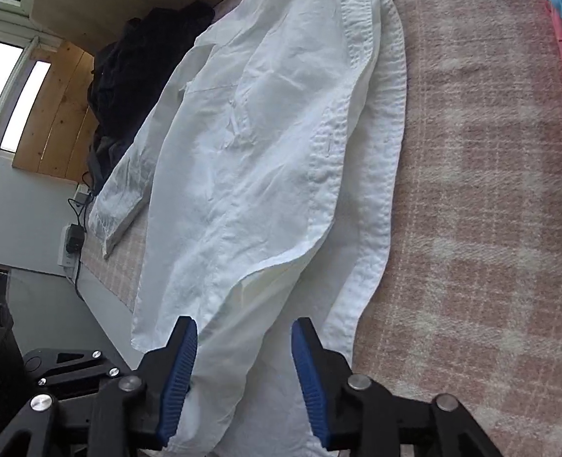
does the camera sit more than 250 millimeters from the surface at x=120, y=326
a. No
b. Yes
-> b
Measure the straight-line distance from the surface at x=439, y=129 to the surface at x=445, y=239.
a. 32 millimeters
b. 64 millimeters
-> b
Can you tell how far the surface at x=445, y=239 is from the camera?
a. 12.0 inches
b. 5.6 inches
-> b
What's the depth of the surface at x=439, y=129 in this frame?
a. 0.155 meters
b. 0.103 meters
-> a
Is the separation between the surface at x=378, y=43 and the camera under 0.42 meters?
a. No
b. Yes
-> b
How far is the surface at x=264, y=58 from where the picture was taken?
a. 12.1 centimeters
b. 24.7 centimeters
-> b
